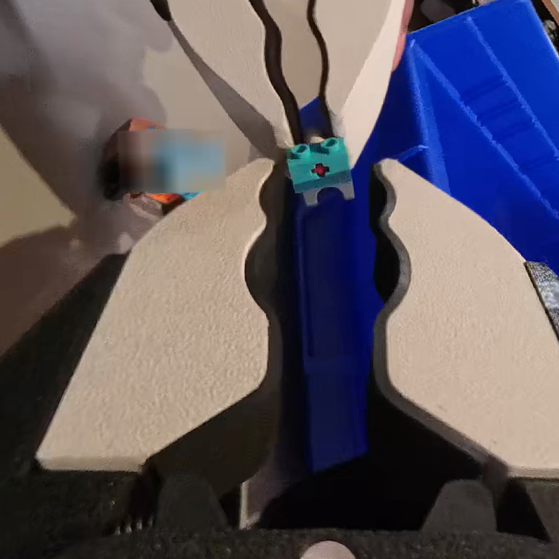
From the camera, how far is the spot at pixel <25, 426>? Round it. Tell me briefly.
From where the picture was taken, the spot at pixel <25, 426> is about 7 cm away.
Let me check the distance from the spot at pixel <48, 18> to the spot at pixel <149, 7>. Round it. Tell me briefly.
Between the spot at pixel <48, 18> and the spot at pixel <149, 7>, the distance is 6 cm.
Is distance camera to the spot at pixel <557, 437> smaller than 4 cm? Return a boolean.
False
